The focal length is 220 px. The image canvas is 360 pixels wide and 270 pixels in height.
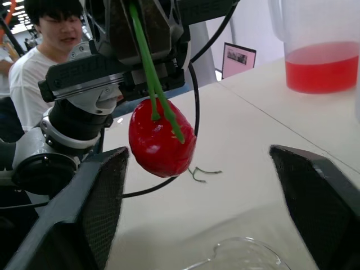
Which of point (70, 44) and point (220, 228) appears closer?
point (220, 228)

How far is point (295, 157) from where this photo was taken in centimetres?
8.0

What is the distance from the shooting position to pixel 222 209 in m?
0.32

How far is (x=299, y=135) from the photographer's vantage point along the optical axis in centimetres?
41.1

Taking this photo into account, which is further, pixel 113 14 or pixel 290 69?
pixel 290 69

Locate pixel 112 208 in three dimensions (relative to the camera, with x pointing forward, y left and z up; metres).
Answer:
(0.076, 0.023, -0.025)

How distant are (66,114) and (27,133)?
3.22 inches

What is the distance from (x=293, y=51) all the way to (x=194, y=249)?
1.569 feet

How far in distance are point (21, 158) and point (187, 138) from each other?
228 millimetres

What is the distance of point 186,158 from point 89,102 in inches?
5.74

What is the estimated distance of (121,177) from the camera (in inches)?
3.45

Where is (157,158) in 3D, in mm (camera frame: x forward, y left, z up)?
(92, 9, -10)

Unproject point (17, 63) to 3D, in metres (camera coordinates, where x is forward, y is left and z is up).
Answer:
(0.895, 0.668, 0.295)

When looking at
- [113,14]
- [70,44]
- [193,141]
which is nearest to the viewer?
[113,14]

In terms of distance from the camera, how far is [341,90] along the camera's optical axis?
0.49m

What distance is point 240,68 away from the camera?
3.355ft

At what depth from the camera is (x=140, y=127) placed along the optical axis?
0.304 feet

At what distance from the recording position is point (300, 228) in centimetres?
7.8

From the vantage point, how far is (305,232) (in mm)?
75

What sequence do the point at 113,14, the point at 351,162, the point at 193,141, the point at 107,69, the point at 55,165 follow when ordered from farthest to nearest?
the point at 351,162
the point at 55,165
the point at 107,69
the point at 193,141
the point at 113,14

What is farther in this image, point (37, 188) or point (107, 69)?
point (37, 188)

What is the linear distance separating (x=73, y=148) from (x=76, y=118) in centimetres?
4.0

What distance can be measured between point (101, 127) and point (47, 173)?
0.08m
